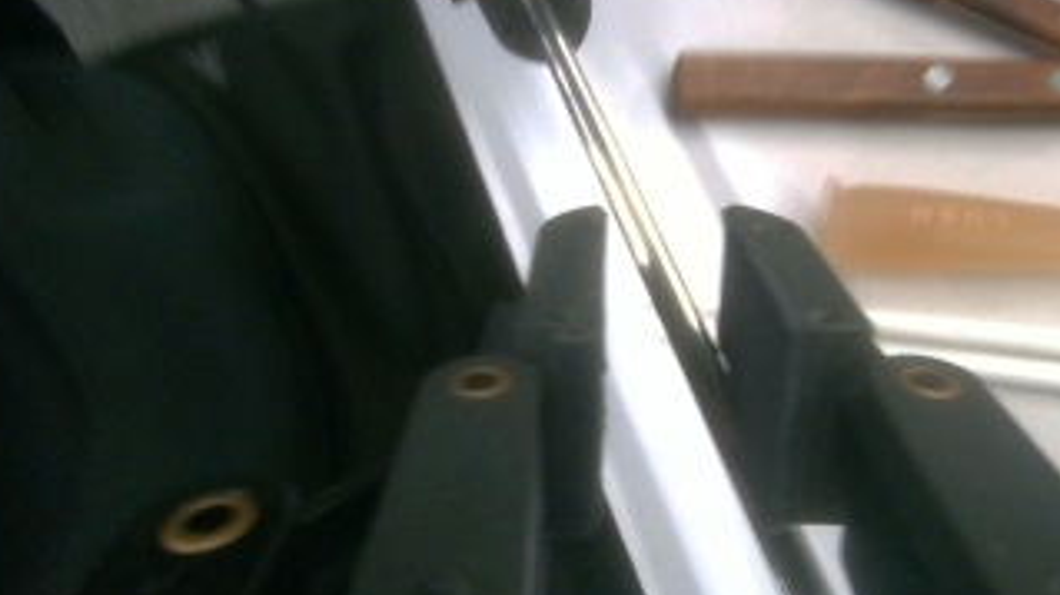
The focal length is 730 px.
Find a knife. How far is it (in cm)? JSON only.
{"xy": [736, 84], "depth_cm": 17.4}
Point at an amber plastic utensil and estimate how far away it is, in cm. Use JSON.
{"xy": [898, 231], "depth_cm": 15.1}
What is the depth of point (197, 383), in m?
0.202
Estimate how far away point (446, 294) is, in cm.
25.1
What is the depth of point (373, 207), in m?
0.264
